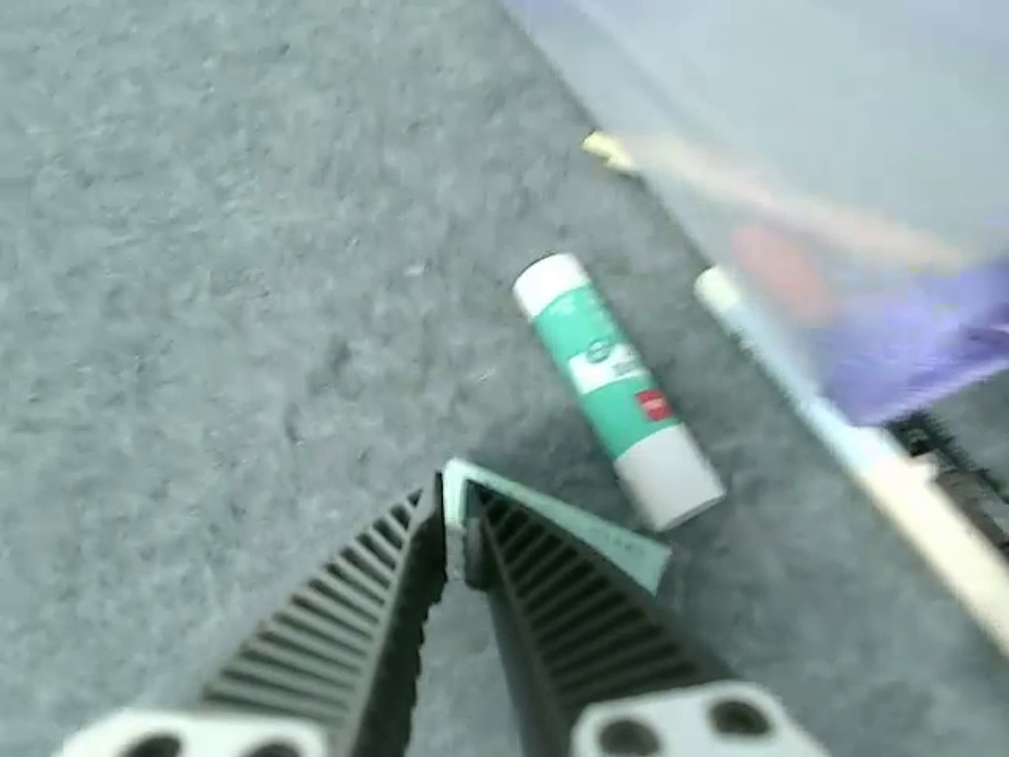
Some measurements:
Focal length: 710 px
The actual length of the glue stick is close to 8 centimetres.
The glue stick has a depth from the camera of 18 centimetres.
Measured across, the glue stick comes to 2 centimetres.
